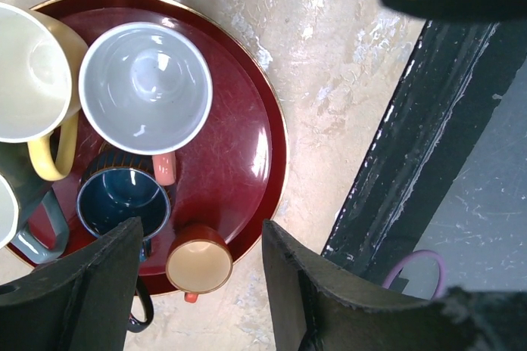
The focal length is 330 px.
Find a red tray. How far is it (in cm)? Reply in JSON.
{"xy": [233, 161], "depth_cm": 33.4}
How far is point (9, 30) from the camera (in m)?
0.21
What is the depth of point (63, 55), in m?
0.19
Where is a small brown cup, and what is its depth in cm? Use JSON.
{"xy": [199, 258], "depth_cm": 31.0}
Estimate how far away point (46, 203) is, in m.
0.28
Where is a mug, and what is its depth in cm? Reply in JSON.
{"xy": [146, 80], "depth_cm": 28.6}
